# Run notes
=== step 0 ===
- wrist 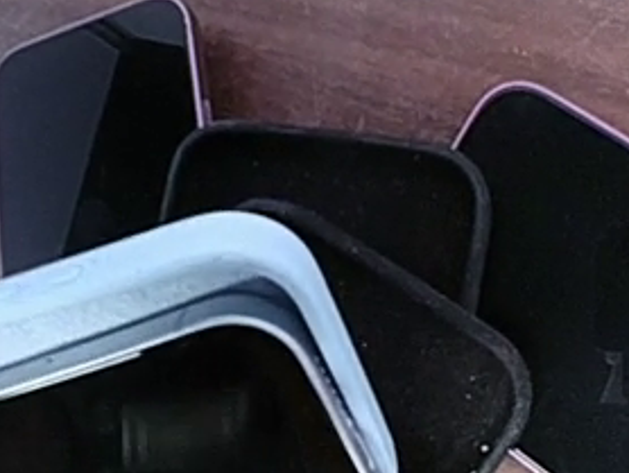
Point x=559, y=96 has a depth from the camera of 17.3 cm.
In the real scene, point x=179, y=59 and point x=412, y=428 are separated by 11.2 cm, point to point.
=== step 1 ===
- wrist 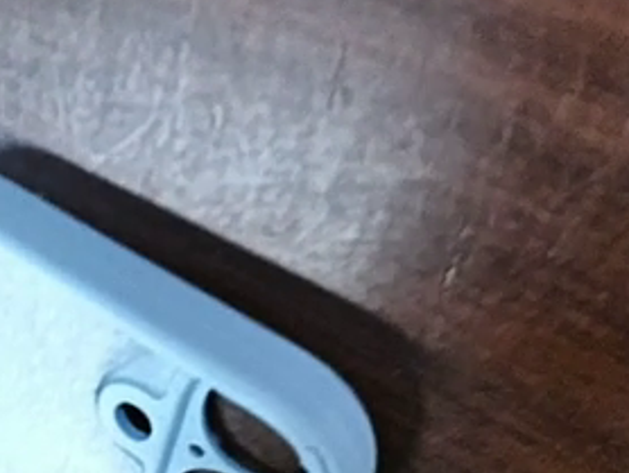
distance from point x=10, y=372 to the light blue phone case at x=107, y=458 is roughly 2.0 cm
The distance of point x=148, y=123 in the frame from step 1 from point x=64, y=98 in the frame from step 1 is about 1.2 cm.
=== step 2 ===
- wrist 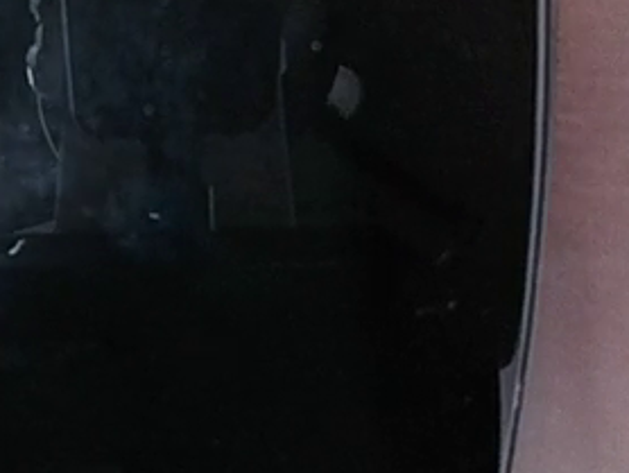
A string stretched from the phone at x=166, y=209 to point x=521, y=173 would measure 3.1 cm.
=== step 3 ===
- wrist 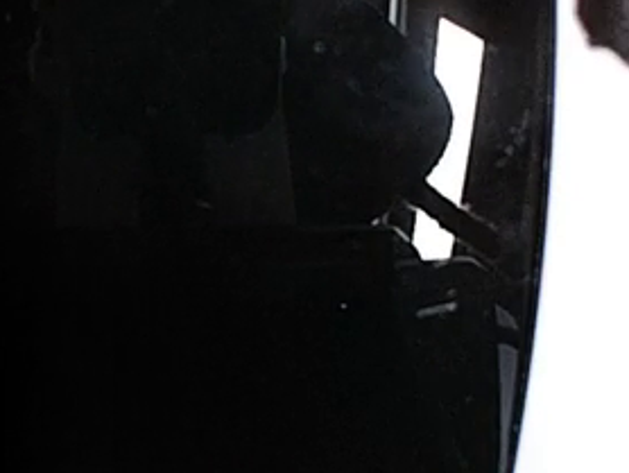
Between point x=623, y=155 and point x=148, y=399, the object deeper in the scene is point x=623, y=155.
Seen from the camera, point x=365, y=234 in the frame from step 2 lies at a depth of 6.7 cm.
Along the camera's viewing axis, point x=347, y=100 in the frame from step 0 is 19.5 cm out.
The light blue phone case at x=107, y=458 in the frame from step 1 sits 10.7 cm from the camera.
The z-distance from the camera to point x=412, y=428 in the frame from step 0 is 14.3 cm.
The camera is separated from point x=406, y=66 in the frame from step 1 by 7.1 cm.
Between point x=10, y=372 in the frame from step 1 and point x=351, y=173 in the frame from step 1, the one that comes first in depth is point x=351, y=173 in the frame from step 1.
